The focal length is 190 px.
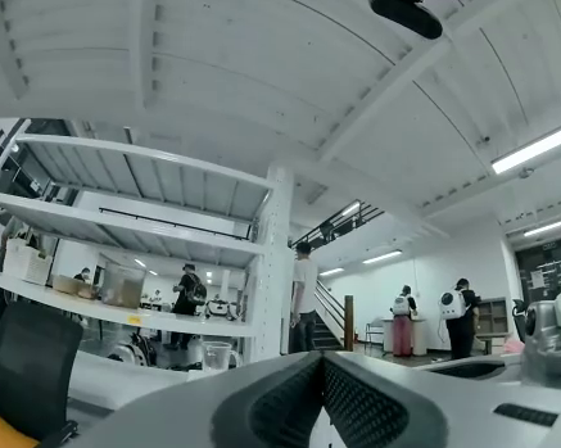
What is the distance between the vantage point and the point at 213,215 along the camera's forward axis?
1.601 metres

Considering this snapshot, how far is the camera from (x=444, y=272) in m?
2.887

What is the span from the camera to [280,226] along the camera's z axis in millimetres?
1600

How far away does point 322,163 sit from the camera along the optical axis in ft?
6.928

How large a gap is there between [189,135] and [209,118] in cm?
25.3

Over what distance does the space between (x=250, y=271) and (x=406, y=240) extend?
405.3cm

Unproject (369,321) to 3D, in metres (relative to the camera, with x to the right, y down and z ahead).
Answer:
(2.180, 2.436, 4.094)

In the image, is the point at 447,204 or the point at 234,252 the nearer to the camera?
the point at 234,252

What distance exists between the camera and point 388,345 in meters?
3.063

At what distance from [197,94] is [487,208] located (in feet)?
14.601

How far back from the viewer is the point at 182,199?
144.5 cm

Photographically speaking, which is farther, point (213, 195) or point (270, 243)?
point (213, 195)

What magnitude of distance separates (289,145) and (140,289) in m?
1.834

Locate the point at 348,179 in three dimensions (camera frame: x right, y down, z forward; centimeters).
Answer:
(78.7, -55.4, 221.2)

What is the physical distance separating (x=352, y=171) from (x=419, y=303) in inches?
125.19

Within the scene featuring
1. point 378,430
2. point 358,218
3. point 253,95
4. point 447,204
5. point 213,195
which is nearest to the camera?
point 378,430

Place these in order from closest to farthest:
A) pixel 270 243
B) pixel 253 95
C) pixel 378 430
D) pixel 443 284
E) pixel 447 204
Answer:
pixel 378 430
pixel 270 243
pixel 253 95
pixel 447 204
pixel 443 284

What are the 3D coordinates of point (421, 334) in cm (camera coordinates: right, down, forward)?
(269.3, 209.6, 270.5)

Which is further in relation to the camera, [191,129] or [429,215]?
[429,215]

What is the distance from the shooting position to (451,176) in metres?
1.979

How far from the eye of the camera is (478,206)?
7.507 feet

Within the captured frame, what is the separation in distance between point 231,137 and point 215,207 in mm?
772

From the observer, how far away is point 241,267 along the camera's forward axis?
1488mm
